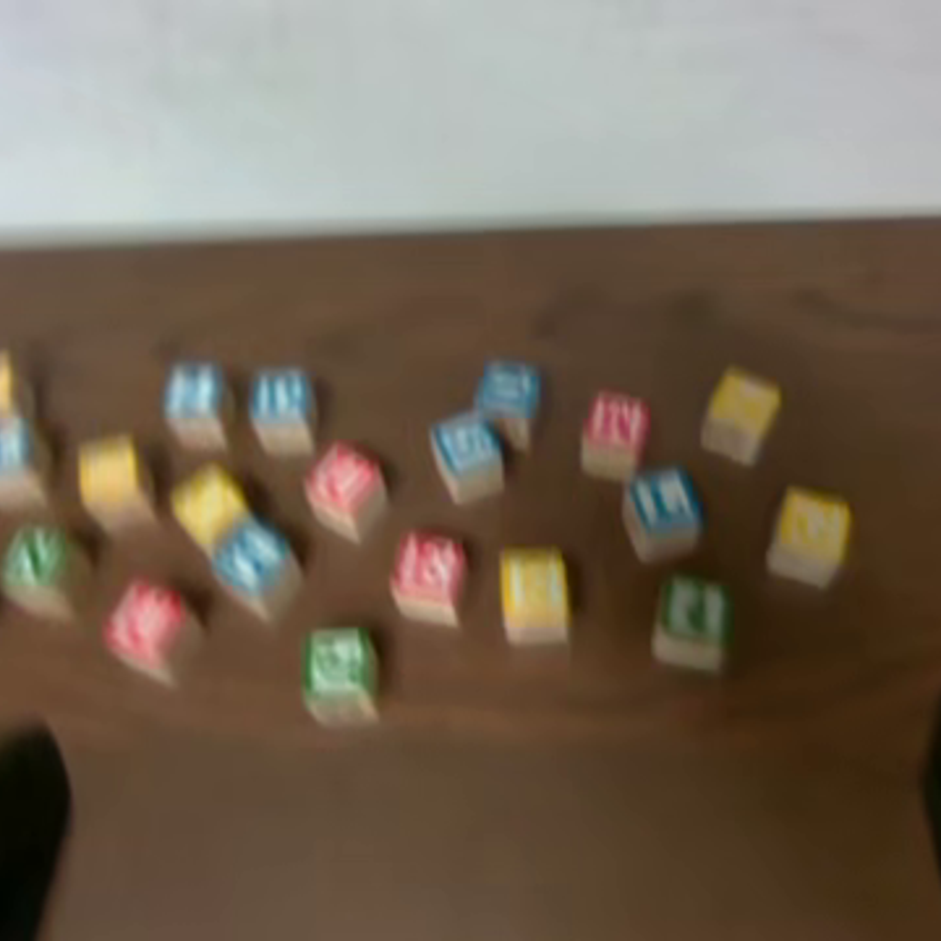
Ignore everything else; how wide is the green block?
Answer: Approximately 35 mm.
